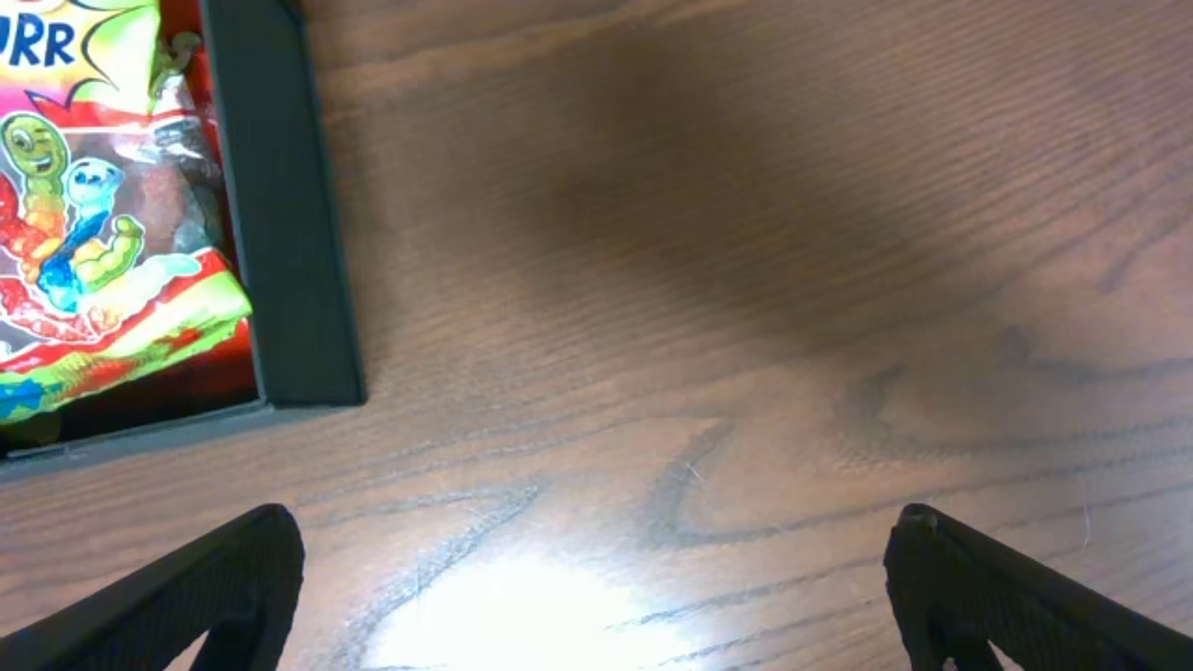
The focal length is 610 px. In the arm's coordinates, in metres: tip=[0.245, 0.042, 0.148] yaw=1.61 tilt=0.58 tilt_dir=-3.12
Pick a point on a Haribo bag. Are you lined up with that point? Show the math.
Haribo bag: pixel (122, 297)
Spot straight below the gripper: (589, 473)
Error right in the image ≈ -0.136 m
Error up in the image ≈ 0.055 m
Image right, in the arm's axes = (cos(yaw), sin(yaw)) = (cos(1.61), sin(1.61)) = (-0.039, 0.999)
Image up, in the arm's axes = (-sin(yaw), cos(yaw)) = (-0.999, -0.039)
Move = error right × image right + error up × image up = -0.136 × (-0.039, 0.999) + 0.055 × (-0.999, -0.039) = (-0.050, -0.138) m
Target = tip + move = (0.245, 0.042) + (-0.050, -0.138) = (0.195, -0.096) m
Distance to move = √((-0.050)² + (-0.138)²) = 0.147 m
Lined up (within 0.02 m)? 0.147 ≥ 0.02, so no
